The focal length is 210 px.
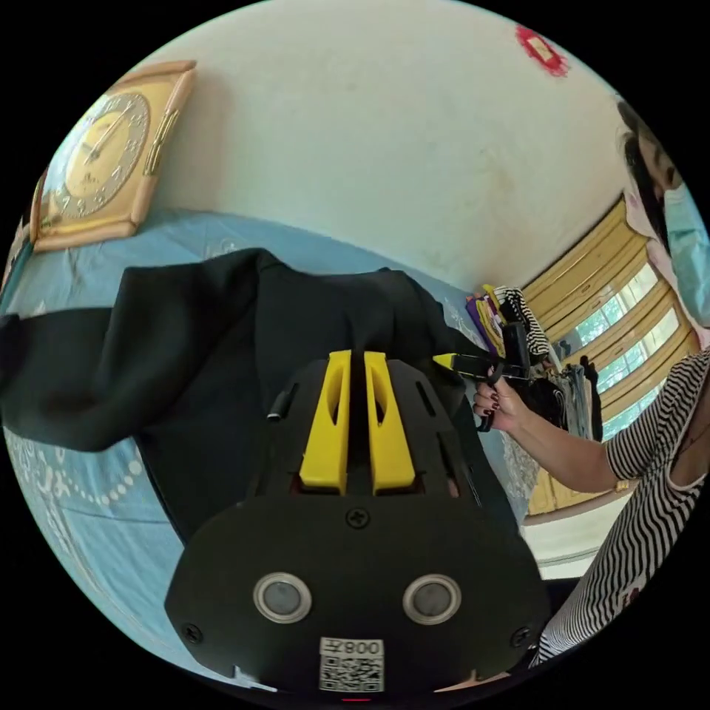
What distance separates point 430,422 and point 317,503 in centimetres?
5.3

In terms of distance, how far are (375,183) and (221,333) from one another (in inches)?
21.43

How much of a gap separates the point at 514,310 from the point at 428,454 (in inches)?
40.51

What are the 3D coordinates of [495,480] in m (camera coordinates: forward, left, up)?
(0.399, -0.333, -0.292)

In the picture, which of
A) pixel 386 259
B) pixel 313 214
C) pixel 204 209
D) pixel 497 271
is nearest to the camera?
pixel 204 209

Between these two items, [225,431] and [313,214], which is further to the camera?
[313,214]

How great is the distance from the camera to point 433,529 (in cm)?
4.3

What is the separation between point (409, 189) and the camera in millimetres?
488

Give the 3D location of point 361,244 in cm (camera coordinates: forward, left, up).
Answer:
(63.1, -0.7, 38.5)

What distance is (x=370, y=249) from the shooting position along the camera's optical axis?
2.191 feet

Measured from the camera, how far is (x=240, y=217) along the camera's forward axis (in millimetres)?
391

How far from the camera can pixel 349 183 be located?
1.409ft

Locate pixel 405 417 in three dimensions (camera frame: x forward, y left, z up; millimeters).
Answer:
(83, -19, -23)

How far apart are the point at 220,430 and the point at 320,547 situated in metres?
0.193

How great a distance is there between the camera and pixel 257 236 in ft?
1.274

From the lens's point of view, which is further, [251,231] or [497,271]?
[497,271]

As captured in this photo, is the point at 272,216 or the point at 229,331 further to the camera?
the point at 272,216

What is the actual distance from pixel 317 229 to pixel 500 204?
75.7 cm

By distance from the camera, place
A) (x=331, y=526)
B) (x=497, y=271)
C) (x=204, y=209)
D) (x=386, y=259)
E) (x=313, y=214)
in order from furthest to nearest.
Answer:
(x=497, y=271), (x=386, y=259), (x=313, y=214), (x=204, y=209), (x=331, y=526)

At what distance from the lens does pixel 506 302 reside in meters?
0.820

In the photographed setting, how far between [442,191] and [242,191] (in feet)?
1.938

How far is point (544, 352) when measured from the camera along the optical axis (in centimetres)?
77.4

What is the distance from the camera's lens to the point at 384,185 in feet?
1.505
